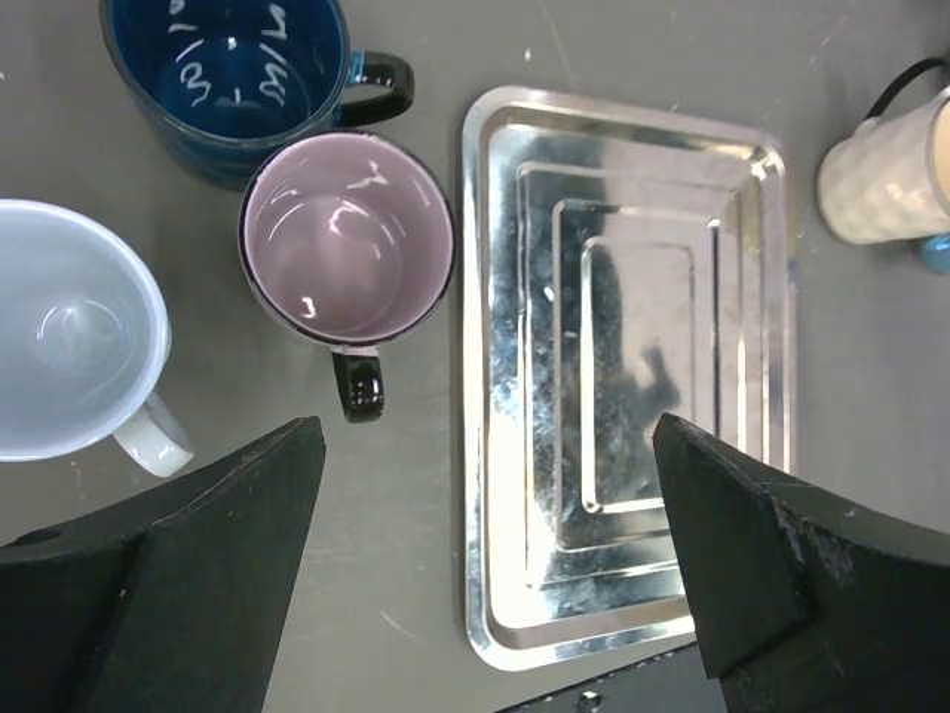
If a cloth were dragged sideways across the view toward the right, which would be the final one it met, the white mug at <60, 349> or the pink mug at <349, 239>?
[A] the pink mug
[B] the white mug
A
If the frame were rotated by one half-turn, where would the white mug at <60, 349> sit relative to the pink mug at <349, 239>, right or left?
[A] left
[B] right
B
Going from the top of the image toward the bottom, which do you get to later: the white mug at <60, 349> or the pink mug at <349, 239>?
[A] the white mug
[B] the pink mug
A
If a right-to-left scan line sweeps across the photo, does it pass the gripper after or before the blue mug at <224, 67>?
[A] after
[B] before
B
Does the blue mug at <224, 67> come before or after the image centre in a left-to-right scan?
[A] after
[B] before
B
Suppose two grippers wait at opposite side edges of the image. Which one, right or left, has the shorter reach to the shiny metal tray at <639, 297>?
[A] left
[B] right
B
